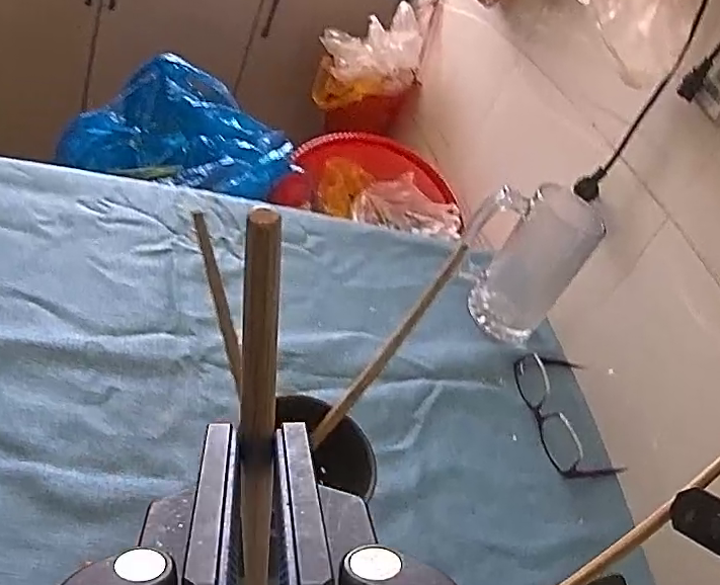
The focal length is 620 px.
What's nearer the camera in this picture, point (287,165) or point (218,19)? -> Checking point (287,165) against point (218,19), the one with less depth is point (287,165).
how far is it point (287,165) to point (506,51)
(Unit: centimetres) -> Point (287,165) and point (506,51) sit about 48.2 cm from each other.
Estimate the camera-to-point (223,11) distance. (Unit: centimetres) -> Point (223,11) has a depth from the camera of 130.7 cm.
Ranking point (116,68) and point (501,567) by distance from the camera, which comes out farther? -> Between point (116,68) and point (501,567), the one lying at greater depth is point (116,68).
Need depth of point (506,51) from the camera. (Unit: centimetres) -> The camera sees point (506,51) at a depth of 102.4 cm.
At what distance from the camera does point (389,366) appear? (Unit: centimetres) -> Point (389,366) appears at a camera distance of 53.6 cm.
